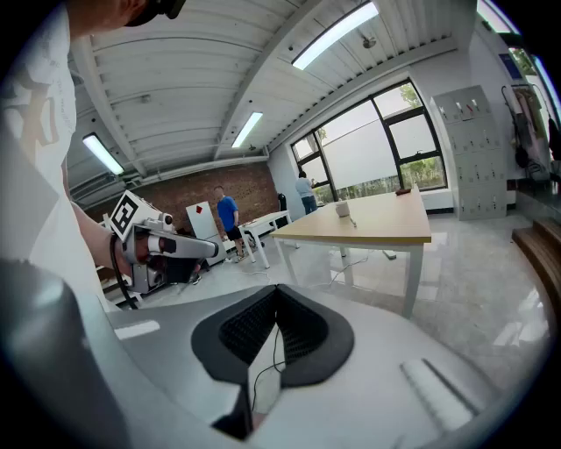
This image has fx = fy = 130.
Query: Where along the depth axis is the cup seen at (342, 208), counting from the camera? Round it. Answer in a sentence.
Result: The cup seen at (342, 208) is at a depth of 3 feet.
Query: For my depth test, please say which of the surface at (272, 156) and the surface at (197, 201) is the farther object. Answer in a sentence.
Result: Of the surface at (272, 156) and the surface at (197, 201), the camera is farther from the surface at (272, 156).
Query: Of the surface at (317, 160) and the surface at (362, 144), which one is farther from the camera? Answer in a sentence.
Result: Of the surface at (362, 144) and the surface at (317, 160), the camera is farther from the surface at (317, 160).
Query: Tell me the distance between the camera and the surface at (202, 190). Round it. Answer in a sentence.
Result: The distance from the camera to the surface at (202, 190) is 11 feet.
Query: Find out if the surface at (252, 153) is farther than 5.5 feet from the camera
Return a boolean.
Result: True
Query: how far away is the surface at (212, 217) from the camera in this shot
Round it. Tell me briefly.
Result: The surface at (212, 217) is at a depth of 9 feet.
